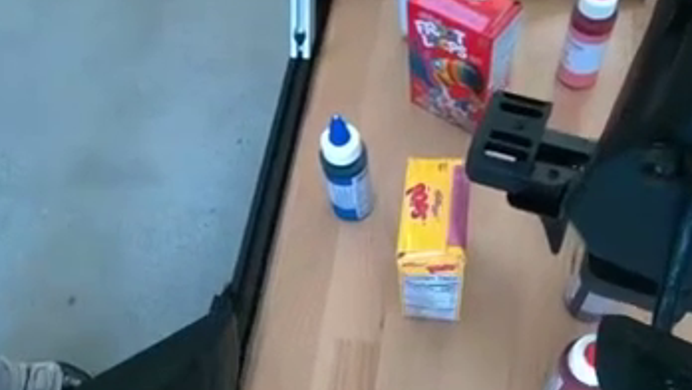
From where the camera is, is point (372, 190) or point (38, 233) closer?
point (372, 190)

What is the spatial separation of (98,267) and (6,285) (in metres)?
0.217

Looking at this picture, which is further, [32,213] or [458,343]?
[32,213]

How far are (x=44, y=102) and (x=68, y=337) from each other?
676 millimetres

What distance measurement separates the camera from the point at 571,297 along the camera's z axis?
1.527ft

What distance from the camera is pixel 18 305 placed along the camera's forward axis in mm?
1472

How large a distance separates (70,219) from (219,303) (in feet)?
4.072

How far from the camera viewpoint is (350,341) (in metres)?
0.479

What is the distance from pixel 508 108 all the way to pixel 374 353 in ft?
0.720

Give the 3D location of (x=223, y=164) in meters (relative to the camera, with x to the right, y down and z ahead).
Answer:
(-0.296, -0.073, 1.589)

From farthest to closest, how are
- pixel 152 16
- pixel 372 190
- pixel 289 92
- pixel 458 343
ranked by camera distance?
pixel 152 16 > pixel 289 92 > pixel 372 190 > pixel 458 343

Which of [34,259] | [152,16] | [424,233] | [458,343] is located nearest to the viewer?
[424,233]

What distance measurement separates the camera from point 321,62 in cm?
61.5

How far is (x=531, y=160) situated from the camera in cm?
31.9

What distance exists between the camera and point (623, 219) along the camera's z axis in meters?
0.204

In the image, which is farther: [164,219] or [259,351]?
[164,219]

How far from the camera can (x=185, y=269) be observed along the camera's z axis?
146.5 cm

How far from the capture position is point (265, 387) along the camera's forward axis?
0.470 meters

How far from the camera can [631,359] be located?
0.092m

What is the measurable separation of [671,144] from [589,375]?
0.724ft

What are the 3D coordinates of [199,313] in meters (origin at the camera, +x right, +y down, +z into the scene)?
(-0.319, 0.260, 1.410)

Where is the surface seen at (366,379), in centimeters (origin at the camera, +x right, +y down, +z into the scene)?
(1.5, 13.4, 46.4)

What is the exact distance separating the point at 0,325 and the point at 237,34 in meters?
0.934
